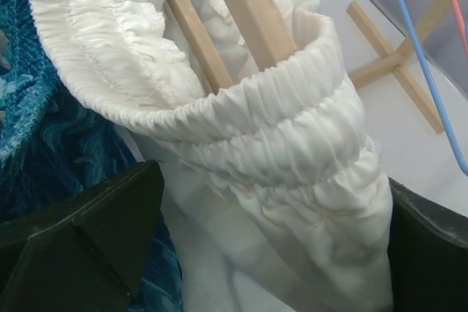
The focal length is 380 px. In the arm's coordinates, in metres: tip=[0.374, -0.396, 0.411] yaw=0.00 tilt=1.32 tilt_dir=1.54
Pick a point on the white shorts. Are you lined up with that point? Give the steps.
White shorts: pixel (286, 132)
Going straight down, the gripper lands at: (256, 169)
Offset right in the image ≈ 0.001 m
Offset up in the image ≈ -0.014 m, after correcting for the viewing angle (in raw pixels, the point is above the landing spot)
Image right, in the arm's axes = (cos(yaw), sin(yaw)) = (cos(0.00), sin(0.00)) = (1.000, 0.000)
Image up, in the arm's axes = (-sin(yaw), cos(yaw)) = (0.000, 1.000)
Move = offset right * image right + offset up * image up = 0.001 * (1.000, 0.000) + (-0.014) * (0.000, 1.000) = (0.001, -0.014) m
New position = tip + move = (0.374, -0.396) + (0.001, -0.014) = (0.375, -0.410) m
Length of the move = sqrt(0.001^2 + (-0.014)^2) = 0.014 m
Lined up (within 0.02 m)? 0.014 < 0.02, so yes
